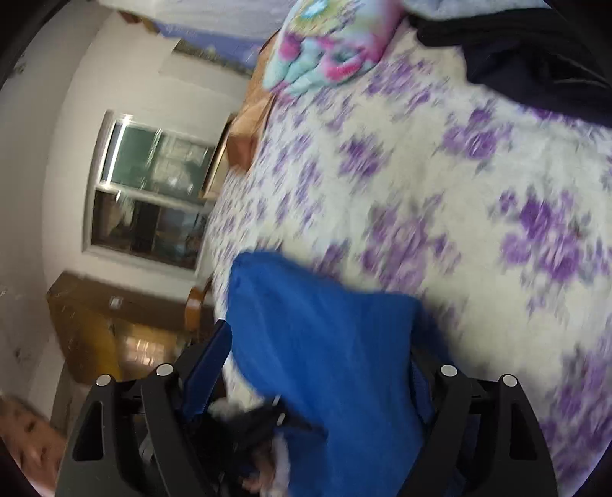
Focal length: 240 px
### Find the difference in distance from the camera, the point at (142,230) versus the point at (282,124).
A) 0.72 m B) 2.00 m C) 1.20 m
C

### which is deeper the point at (311,216) or the point at (153,187)
A) the point at (311,216) B) the point at (153,187)
B

### The point at (303,276) and the point at (112,251): which of them is farther from the lens?
A) the point at (112,251) B) the point at (303,276)
A

### In this picture, how far from the camera is the point at (125,309)?
A) 1.91 m B) 1.36 m
B

